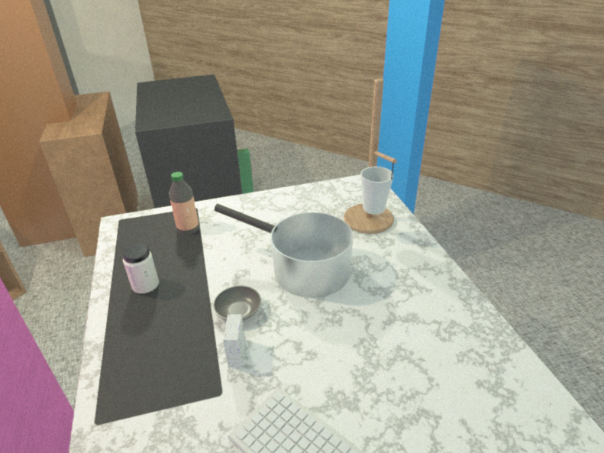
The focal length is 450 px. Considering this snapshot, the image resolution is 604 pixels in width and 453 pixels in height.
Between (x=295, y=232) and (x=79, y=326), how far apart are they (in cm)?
157.5

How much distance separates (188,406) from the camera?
0.854 meters

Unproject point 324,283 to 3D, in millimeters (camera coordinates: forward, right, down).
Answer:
(1057, 52, 132)

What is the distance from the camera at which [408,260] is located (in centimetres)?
118.7

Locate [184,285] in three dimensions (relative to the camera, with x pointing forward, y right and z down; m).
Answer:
(1.127, -0.293, 0.147)

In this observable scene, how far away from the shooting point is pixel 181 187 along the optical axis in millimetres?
1228

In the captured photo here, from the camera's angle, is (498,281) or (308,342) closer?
(308,342)

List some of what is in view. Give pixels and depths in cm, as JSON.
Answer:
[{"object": "bottle", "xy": [183, 205], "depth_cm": 124.7}, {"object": "bowl", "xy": [237, 302], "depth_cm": 107.1}, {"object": "jar", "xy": [140, 268], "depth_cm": 105.6}, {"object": "cup", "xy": [375, 189], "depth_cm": 113.6}]

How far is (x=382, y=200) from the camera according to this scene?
116.3 cm

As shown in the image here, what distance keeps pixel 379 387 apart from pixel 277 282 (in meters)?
0.370

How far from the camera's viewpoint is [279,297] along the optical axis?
1085mm

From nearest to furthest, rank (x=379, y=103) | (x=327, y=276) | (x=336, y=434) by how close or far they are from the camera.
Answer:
(x=336, y=434) < (x=327, y=276) < (x=379, y=103)

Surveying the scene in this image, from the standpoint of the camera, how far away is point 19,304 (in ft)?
7.779

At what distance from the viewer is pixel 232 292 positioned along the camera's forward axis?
108.1 cm

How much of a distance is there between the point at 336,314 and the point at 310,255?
0.711 ft

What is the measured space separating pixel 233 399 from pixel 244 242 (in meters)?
0.494

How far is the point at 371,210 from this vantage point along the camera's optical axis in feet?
3.882

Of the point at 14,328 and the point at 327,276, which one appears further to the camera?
the point at 14,328
